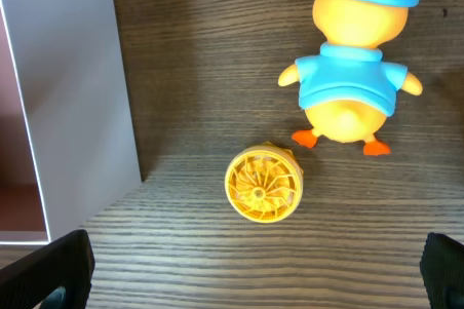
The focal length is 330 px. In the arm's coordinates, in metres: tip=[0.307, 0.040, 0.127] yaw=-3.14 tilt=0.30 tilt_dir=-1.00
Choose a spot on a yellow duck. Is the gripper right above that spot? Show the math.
Yellow duck: at (350, 83)
Where the gripper would land: (293, 141)
Offset right in the picture ≈ 0.032 m
Offset up in the picture ≈ 0.042 m
Picture right, in the arm's axes = (cos(yaw), sin(yaw)) = (cos(-3.14), sin(-3.14)) = (-1.000, -0.002)
Picture up, in the arm's axes = (-sin(yaw), cos(yaw)) = (0.002, -1.000)
Move = offset right × picture right + offset up × picture up = 0.032 × (-1.000, -0.002) + 0.042 × (0.002, -1.000) = (-0.032, -0.042) m
Goal = tip + move = (0.307, 0.040) + (-0.032, -0.042) = (0.275, -0.002) m
Distance to move = √((-0.032)² + (-0.042)²) = 0.053 m
Lined up (within 0.02 m)? 0.053 ≥ 0.02, so no
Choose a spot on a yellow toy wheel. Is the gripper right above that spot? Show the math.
Yellow toy wheel: at (264, 181)
Where the gripper would land: (293, 141)
Offset right in the picture ≈ -0.017 m
Offset up in the picture ≈ -0.023 m
Picture right, in the arm's axes = (cos(yaw), sin(yaw)) = (cos(-3.14), sin(-3.14)) = (-1.000, -0.002)
Picture up, in the arm's axes = (-sin(yaw), cos(yaw)) = (0.002, -1.000)
Move = offset right × picture right + offset up × picture up = -0.017 × (-1.000, -0.002) + (-0.023) × (0.002, -1.000) = (0.017, 0.023) m
Goal = tip + move = (0.307, 0.040) + (0.017, 0.023) = (0.324, 0.063) m
Distance to move = √(0.017² + 0.023²) = 0.029 m
Lined up (within 0.02 m)? 0.029 ≥ 0.02, so no
